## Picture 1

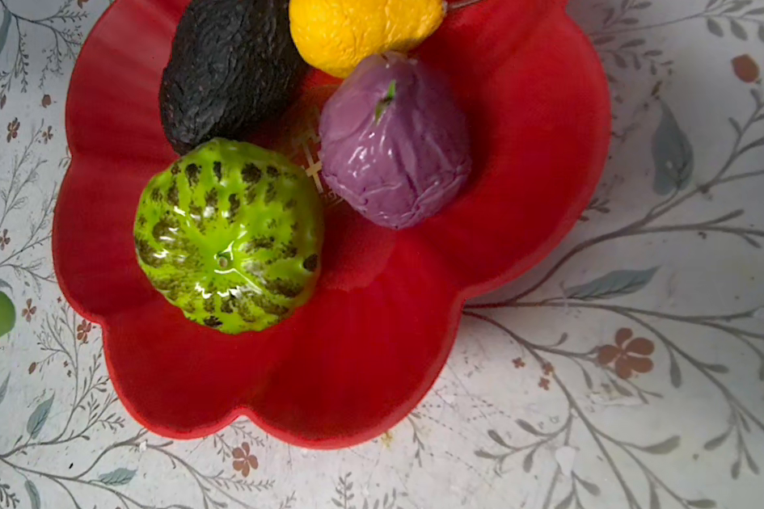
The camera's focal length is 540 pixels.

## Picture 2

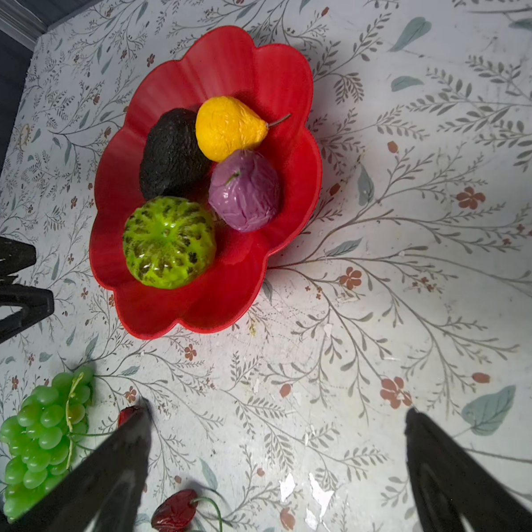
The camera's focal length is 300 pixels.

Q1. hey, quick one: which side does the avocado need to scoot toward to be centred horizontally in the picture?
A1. right

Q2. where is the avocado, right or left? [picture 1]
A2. left

